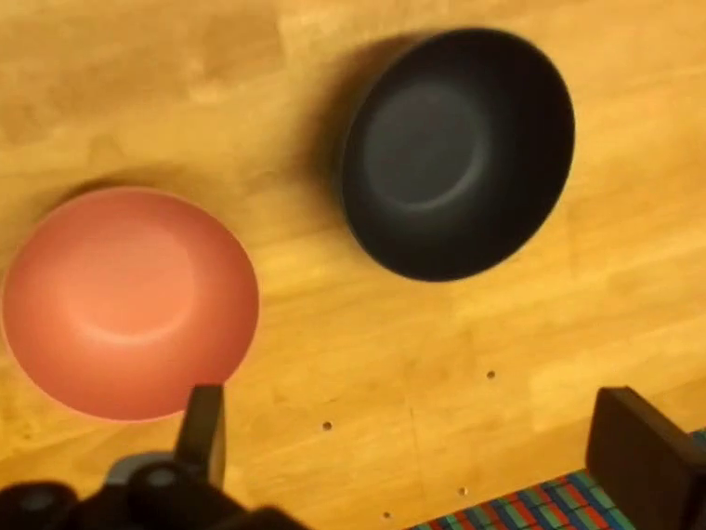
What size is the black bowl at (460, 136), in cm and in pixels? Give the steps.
Real size ≈ 16.2 cm
Opposite edges: (368, 94), (547, 216)
Size in the image = √((547 − 368)² + (216 − 94)²) = 217 px
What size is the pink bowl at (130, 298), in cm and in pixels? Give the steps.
Real size ≈ 17.1 cm
Opposite edges: (35, 232), (226, 379)
Size in the image = √((226 − 35)² + (379 − 232)²) = 241 px
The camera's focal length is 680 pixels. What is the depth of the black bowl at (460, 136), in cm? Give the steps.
Distance from the camera = focal length × real size ÷ size in the image = 680 × 16.2 ÷ 217 = 50.8 cm
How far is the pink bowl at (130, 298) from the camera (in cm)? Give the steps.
Distance from the camera = focal length × real size ÷ size in the image = 680 × 17.1 ÷ 241 = 48.2 cm
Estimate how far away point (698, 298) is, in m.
0.65
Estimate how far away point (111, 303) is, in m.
0.51
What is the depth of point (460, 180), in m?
0.53
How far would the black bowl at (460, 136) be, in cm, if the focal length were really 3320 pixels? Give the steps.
Distance from the camera = focal length × real size ÷ size in the image = 3320 × 16.2 ÷ 217 = 247.9 cm
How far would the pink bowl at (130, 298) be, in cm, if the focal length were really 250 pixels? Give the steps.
Distance from the camera = focal length × real size ÷ size in the image = 250 × 17.1 ÷ 241 = 17.7 cm
